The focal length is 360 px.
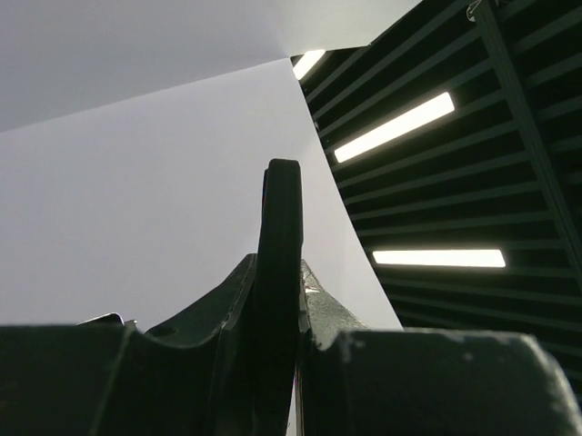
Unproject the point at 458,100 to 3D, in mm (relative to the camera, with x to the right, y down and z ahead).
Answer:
(882, -633, 1843)

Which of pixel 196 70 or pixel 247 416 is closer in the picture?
pixel 247 416

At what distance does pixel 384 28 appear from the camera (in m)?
0.931

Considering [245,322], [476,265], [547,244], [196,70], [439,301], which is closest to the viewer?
[245,322]

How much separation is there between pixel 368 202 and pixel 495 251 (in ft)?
3.581

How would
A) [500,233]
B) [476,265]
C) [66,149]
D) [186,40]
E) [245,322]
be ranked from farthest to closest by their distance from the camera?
[476,265]
[500,233]
[66,149]
[186,40]
[245,322]

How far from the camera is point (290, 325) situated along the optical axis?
0.300 feet

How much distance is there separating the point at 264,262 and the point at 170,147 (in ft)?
2.518

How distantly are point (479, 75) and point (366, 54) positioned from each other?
31.50 inches

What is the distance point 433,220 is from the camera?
2389 mm

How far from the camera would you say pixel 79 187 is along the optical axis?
71.5 centimetres

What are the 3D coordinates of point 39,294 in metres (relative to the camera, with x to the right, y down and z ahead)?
(-0.471, 0.137, 0.668)

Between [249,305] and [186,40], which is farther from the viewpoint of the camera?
[186,40]

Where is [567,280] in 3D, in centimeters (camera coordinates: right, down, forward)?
(137.6, 28.7, 174.3)

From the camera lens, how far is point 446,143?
2021 mm

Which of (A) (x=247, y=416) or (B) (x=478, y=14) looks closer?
(A) (x=247, y=416)

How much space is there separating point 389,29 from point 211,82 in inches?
61.68

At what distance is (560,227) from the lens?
160.6 cm

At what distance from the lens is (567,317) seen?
70.86 inches

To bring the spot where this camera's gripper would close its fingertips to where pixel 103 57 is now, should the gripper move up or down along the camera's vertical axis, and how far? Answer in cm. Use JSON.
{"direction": "up", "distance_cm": 28.0}

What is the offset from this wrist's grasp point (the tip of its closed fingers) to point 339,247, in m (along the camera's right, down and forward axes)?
(0.140, 0.050, 0.804)

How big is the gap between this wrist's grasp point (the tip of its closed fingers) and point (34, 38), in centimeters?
51.7

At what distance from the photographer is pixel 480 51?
1639 millimetres

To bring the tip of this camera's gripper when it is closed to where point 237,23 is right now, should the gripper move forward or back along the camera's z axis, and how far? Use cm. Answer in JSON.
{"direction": "forward", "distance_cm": 47.7}

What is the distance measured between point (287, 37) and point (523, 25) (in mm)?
1278

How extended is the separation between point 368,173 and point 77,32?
7.846ft

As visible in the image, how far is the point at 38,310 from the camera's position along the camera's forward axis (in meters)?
0.664
